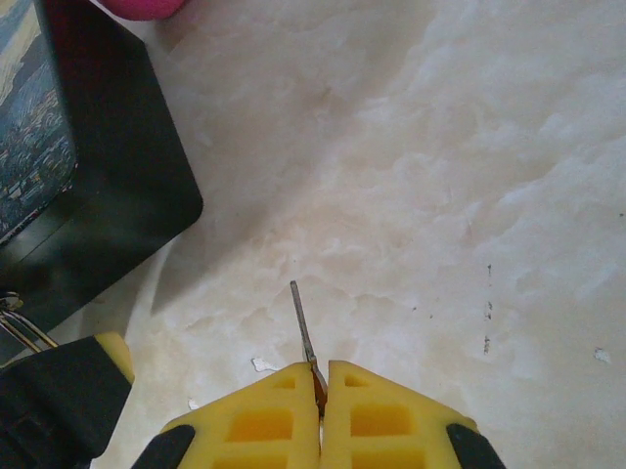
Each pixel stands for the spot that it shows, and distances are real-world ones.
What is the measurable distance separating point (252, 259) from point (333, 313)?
58mm

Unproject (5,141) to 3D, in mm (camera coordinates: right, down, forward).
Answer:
(-157, -50, 194)

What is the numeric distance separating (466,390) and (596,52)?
0.509ft

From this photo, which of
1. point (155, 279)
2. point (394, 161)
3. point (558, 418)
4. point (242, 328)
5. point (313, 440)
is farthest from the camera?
point (155, 279)

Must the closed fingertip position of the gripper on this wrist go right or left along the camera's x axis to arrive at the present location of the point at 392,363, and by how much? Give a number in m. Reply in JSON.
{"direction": "right", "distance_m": 0.036}

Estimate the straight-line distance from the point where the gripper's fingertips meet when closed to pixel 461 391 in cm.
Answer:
10.0

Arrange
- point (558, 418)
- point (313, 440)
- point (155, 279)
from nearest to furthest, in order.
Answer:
point (313, 440) < point (558, 418) < point (155, 279)

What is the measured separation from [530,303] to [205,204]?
0.611 feet

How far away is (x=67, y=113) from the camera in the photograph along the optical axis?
176 mm

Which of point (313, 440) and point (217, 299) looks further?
point (217, 299)

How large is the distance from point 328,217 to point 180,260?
0.341ft

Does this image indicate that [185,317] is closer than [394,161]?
No

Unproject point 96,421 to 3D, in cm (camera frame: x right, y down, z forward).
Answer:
(-10.6, 9.0, 18.6)

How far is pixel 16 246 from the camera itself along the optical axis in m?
0.183

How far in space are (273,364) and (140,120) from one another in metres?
0.162

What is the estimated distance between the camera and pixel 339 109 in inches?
8.39

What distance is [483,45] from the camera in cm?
18.4

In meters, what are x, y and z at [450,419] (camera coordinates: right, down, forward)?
(0.024, 0.031, 0.065)

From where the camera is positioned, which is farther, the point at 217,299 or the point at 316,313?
the point at 217,299

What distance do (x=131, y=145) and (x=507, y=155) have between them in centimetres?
18.9

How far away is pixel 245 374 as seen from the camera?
0.693ft

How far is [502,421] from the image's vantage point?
0.156 meters

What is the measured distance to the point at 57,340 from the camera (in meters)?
0.285

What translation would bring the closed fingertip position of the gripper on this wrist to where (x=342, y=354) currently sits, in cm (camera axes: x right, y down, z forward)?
(1.4, 2.2, 9.6)

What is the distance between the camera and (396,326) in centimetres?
18.1

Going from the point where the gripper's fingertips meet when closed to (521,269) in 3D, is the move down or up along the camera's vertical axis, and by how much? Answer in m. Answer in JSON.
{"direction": "up", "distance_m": 0.022}

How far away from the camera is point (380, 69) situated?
0.206 metres
